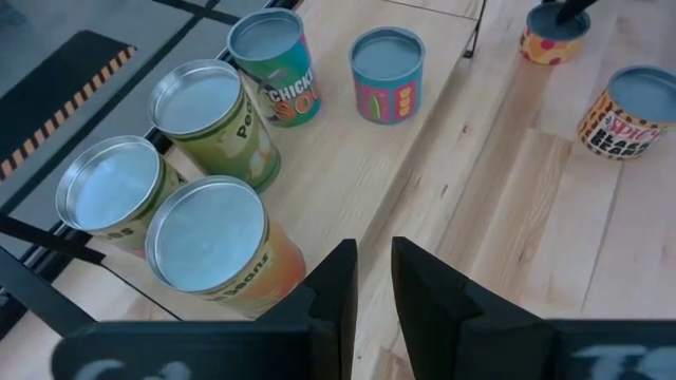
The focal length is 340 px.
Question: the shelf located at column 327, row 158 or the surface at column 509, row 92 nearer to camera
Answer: It looks like the shelf located at column 327, row 158 is nearer.

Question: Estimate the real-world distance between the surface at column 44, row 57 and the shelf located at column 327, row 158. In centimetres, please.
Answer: Roughly 257.8 cm.

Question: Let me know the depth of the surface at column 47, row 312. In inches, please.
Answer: Somewhere near 5.4 in.

